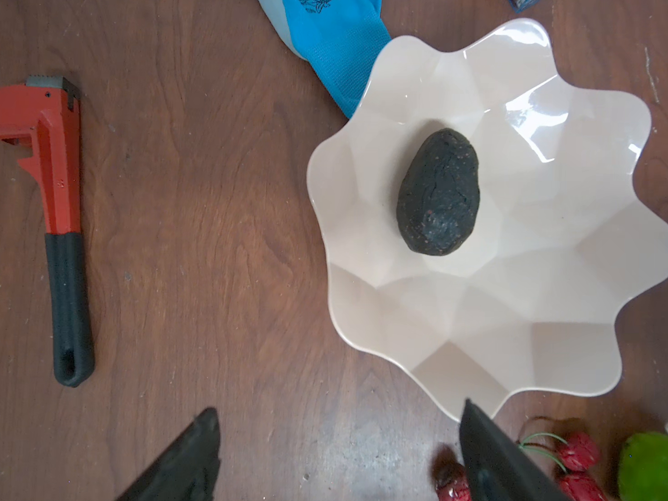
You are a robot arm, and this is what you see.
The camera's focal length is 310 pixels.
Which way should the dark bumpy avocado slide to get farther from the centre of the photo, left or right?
right
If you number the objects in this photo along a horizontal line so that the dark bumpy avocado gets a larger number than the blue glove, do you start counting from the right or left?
left
